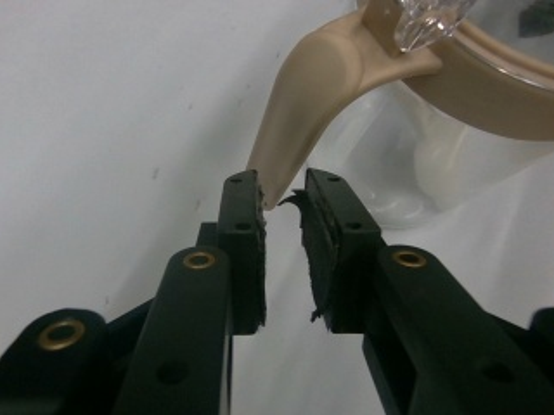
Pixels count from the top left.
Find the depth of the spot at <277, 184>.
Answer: 12.6 cm.
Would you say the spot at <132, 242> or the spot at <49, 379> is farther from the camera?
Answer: The spot at <132, 242>.
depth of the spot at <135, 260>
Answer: 14.1 cm.
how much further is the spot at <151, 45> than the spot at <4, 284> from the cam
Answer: 4.7 cm.
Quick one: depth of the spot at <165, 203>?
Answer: 15.1 cm.
